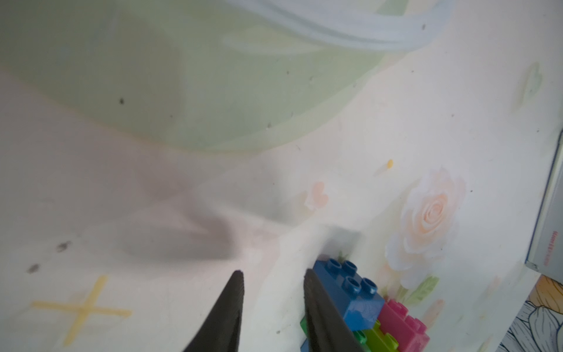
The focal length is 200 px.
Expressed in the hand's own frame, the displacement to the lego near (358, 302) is 0.047 m to the right, 0.025 m down and 0.006 m forward.
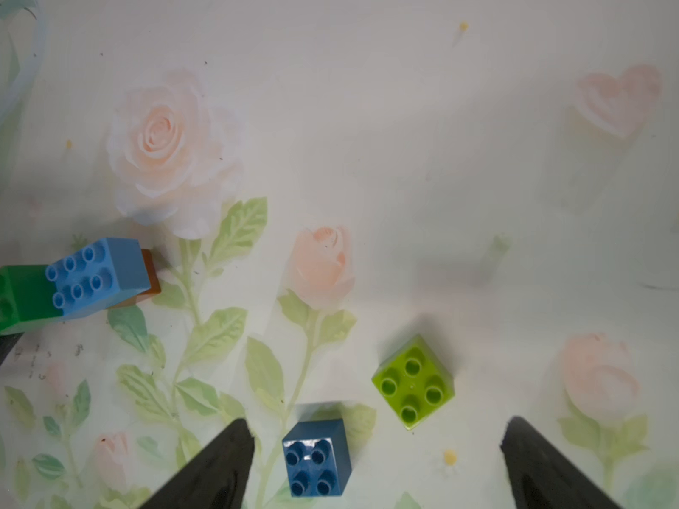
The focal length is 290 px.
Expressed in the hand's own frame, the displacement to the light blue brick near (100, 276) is 0.166 m to the left, 0.007 m up and 0.085 m forward.
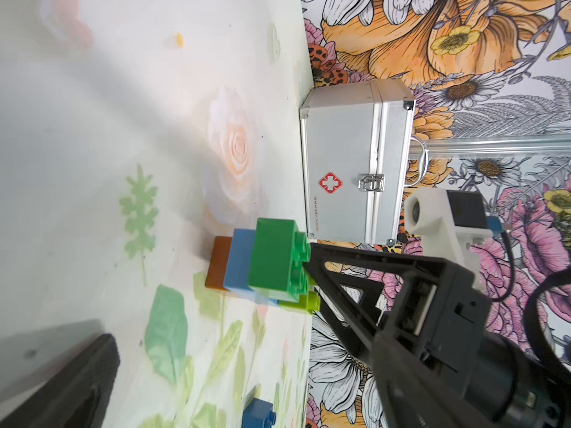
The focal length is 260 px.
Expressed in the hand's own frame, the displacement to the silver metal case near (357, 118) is 0.169 m to the right, 0.013 m up and 0.348 m forward.
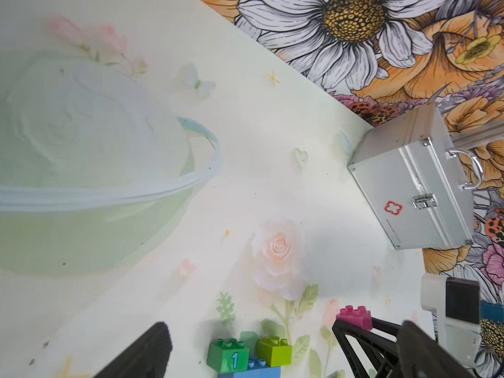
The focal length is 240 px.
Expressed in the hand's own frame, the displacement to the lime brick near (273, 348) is 0.015 m to the left, 0.179 m down and 0.112 m forward.
